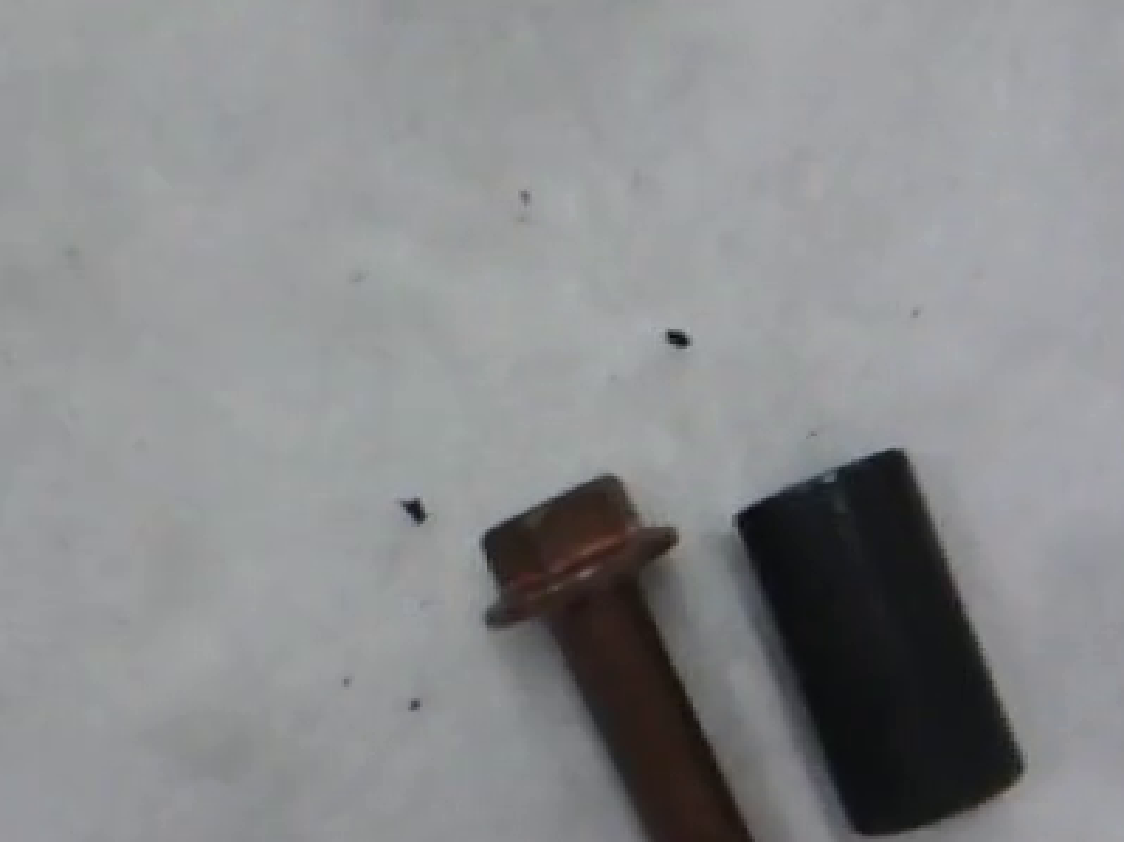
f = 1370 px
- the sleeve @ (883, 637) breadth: 17 mm
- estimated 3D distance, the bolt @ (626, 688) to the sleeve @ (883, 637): 24 mm
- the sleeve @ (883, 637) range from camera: 128 mm
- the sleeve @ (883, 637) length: 34 mm
